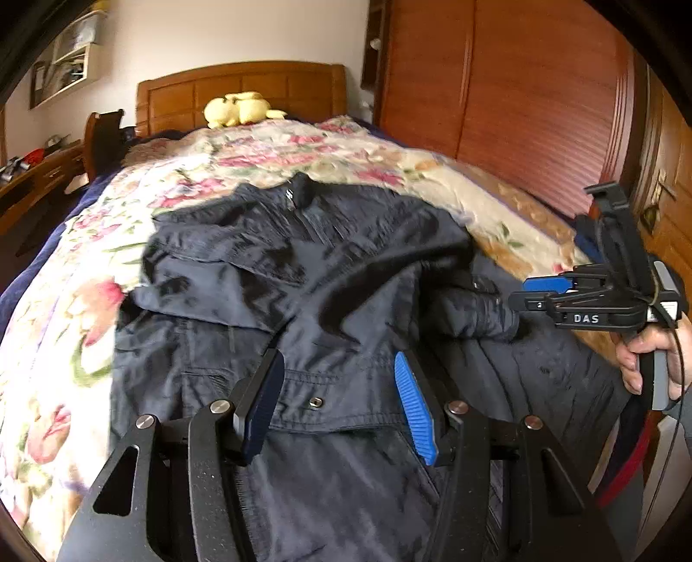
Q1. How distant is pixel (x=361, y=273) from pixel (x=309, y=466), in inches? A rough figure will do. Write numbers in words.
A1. Eight inches

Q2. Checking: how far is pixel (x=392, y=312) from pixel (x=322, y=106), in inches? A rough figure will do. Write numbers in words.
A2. Seventy-one inches

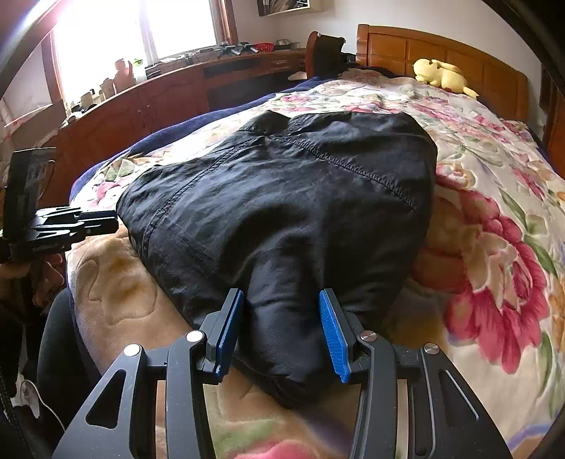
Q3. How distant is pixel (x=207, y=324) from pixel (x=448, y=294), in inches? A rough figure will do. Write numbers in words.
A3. Eight inches

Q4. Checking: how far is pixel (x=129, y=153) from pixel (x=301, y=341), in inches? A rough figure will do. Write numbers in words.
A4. Twenty-two inches

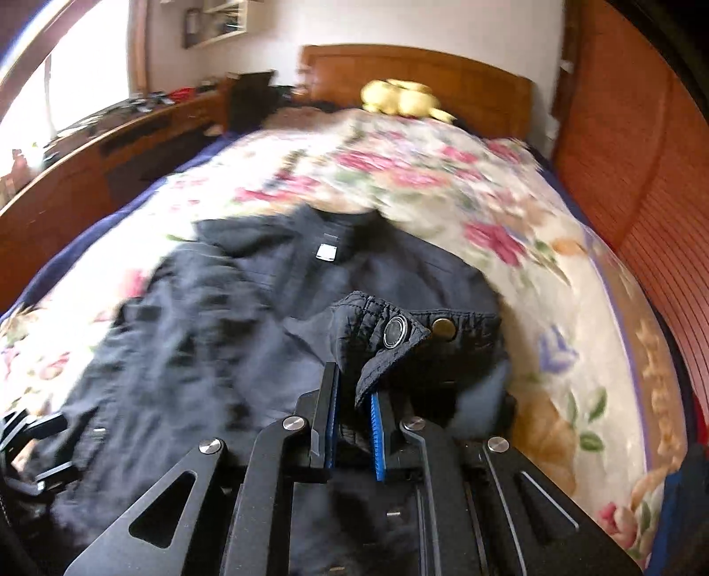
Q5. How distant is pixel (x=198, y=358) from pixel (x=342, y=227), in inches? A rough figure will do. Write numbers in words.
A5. Eleven inches

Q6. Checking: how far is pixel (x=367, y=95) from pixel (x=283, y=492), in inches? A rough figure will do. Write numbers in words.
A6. Sixty inches

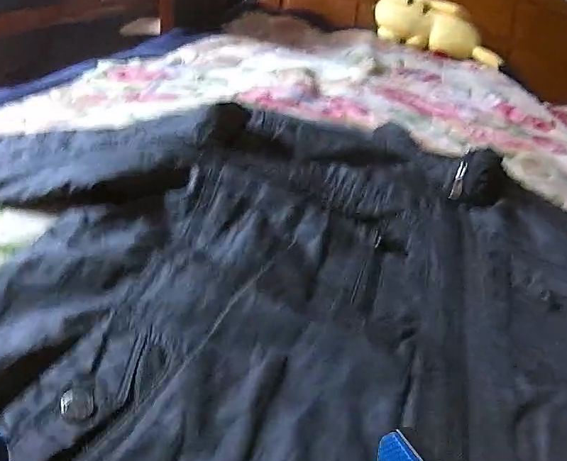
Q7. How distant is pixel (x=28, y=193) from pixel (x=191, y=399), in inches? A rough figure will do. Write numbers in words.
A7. Ten inches

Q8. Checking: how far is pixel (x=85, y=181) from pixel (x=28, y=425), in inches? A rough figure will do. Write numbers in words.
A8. Nine inches

